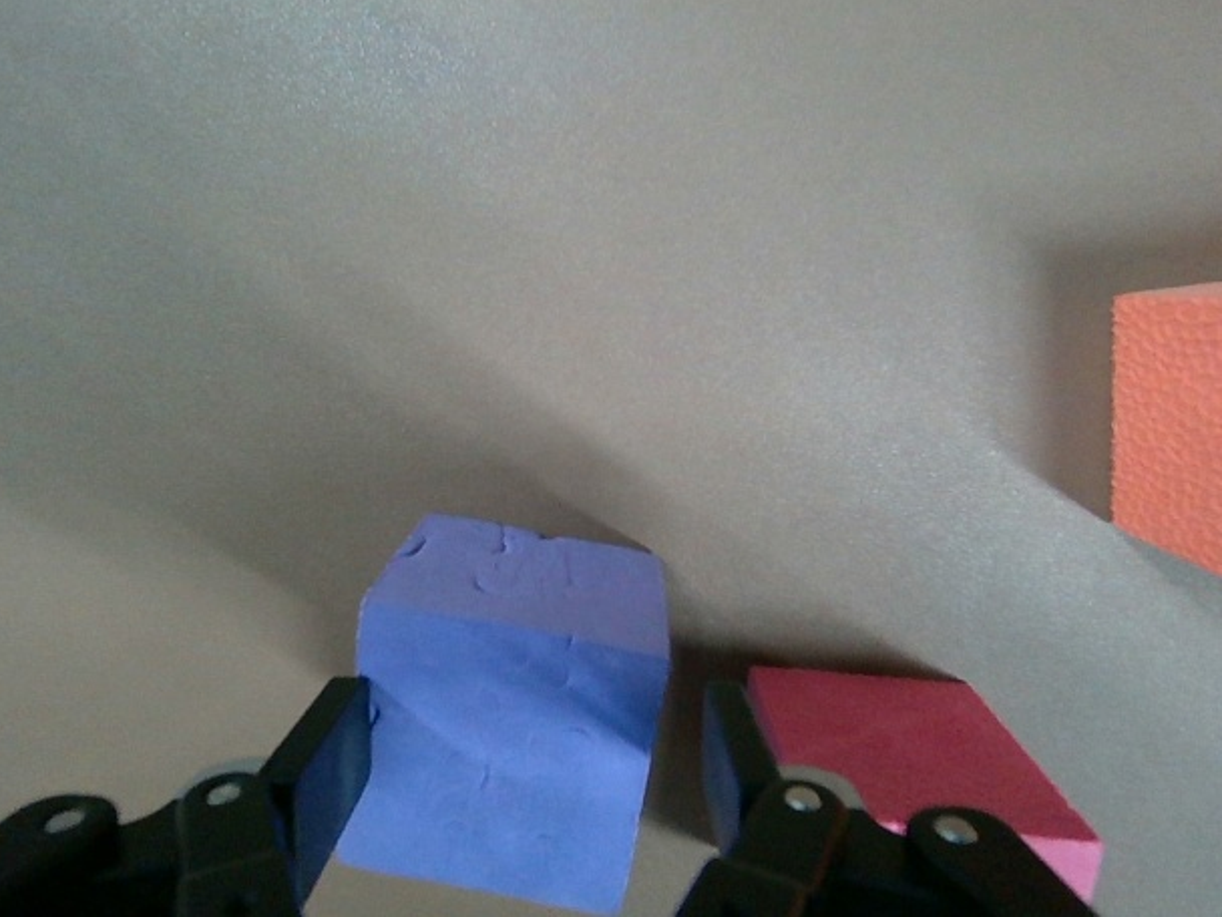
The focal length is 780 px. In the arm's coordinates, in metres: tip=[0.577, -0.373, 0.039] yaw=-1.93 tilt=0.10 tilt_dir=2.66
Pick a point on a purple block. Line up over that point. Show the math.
Purple block: at (509, 704)
Spot straight below the gripper: (536, 737)
Offset right in the image ≈ -0.004 m
Offset up in the image ≈ 0.013 m
Image right, in the arm's axes = (cos(yaw), sin(yaw)) = (cos(-1.93), sin(-1.93)) = (-0.352, -0.936)
Image up, in the arm's axes = (-sin(yaw), cos(yaw)) = (0.936, -0.352)
Move = offset right × image right + offset up × image up = -0.004 × (-0.352, -0.936) + 0.013 × (0.936, -0.352) = (0.014, -0.001) m
New position = tip + move = (0.577, -0.373) + (0.014, -0.001) = (0.591, -0.374) m
Distance to move = √(0.014² + (-0.001)²) = 0.014 m
Lined up already (within 0.02 m)? 0.014 < 0.02, so yes
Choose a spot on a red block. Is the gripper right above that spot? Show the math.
Red block: at (921, 747)
Spot straight below the gripper: (536, 737)
Offset right in the image ≈ 0.086 m
Offset up in the image ≈ -0.010 m
Image right, in the arm's axes = (cos(yaw), sin(yaw)) = (cos(-1.93), sin(-1.93)) = (-0.352, -0.936)
Image up, in the arm's axes = (-sin(yaw), cos(yaw)) = (0.936, -0.352)
Move = offset right × image right + offset up × image up = 0.086 × (-0.352, -0.936) + (-0.010) × (0.936, -0.352) = (-0.040, -0.077) m
New position = tip + move = (0.577, -0.373) + (-0.040, -0.077) = (0.537, -0.450) m
Distance to move = √((-0.040)² + (-0.077)²) = 0.087 m
Lined up (within 0.02 m)? 0.087 ≥ 0.02, so no
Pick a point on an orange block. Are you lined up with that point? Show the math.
Orange block: at (1164, 425)
Spot straight below the gripper: (536, 737)
Offset right in the image ≈ 0.141 m
Offset up in the image ≈ 0.062 m
Image right, in the arm's axes = (cos(yaw), sin(yaw)) = (cos(-1.93), sin(-1.93)) = (-0.352, -0.936)
Image up, in the arm's axes = (-sin(yaw), cos(yaw)) = (0.936, -0.352)
Move = offset right × image right + offset up × image up = 0.141 × (-0.352, -0.936) + 0.062 × (0.936, -0.352) = (0.008, -0.154) m
New position = tip + move = (0.577, -0.373) + (0.008, -0.154) = (0.585, -0.527) m
Distance to move = √(0.008² + (-0.154)²) = 0.154 m
Lined up (within 0.02 m)? 0.154 ≥ 0.02, so no
